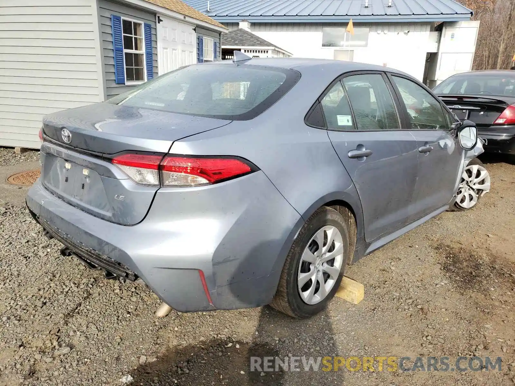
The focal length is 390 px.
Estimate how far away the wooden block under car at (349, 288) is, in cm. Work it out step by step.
Edges: (339, 286), (364, 297)
Physical size ≈ 19.1 cm
Apparent size = √((364 - 339)² + (297 - 286)²) = 27 px
Depth = focal length · physical size / apparent size = 390 · 19.1 / 27 = 275.9 cm
